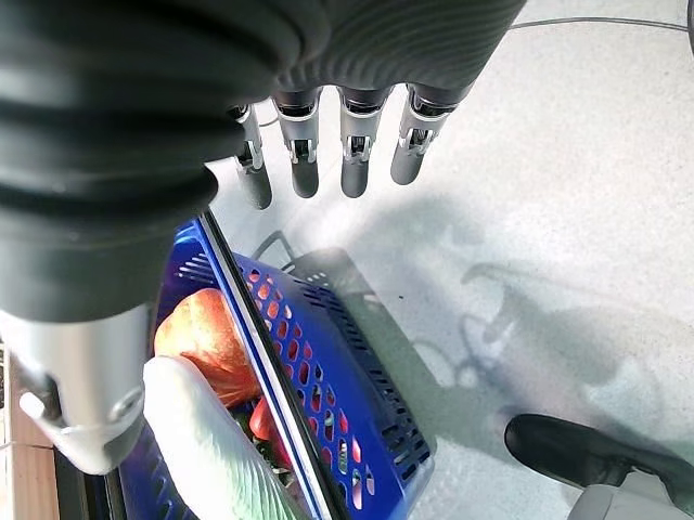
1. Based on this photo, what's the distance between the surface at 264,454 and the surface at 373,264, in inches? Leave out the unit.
15.0
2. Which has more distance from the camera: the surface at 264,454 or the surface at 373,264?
surface at 373,264
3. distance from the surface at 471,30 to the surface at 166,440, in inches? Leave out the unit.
16.0
